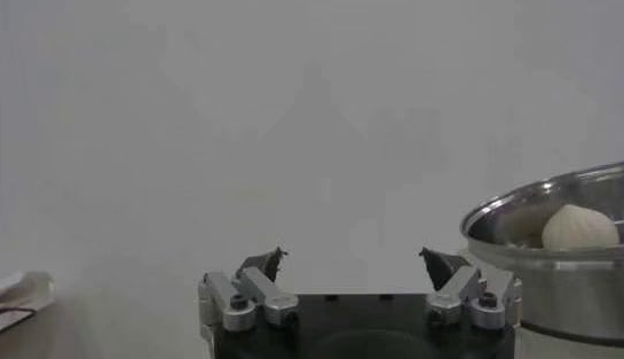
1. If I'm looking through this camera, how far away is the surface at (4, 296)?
61.6 centimetres.
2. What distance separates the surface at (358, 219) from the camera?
66.6 centimetres.
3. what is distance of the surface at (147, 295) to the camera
67.9 centimetres.
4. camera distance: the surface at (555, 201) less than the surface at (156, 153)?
Yes.
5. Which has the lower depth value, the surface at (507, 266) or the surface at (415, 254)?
The surface at (507, 266).
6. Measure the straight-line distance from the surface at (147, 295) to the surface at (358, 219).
39.5 centimetres.
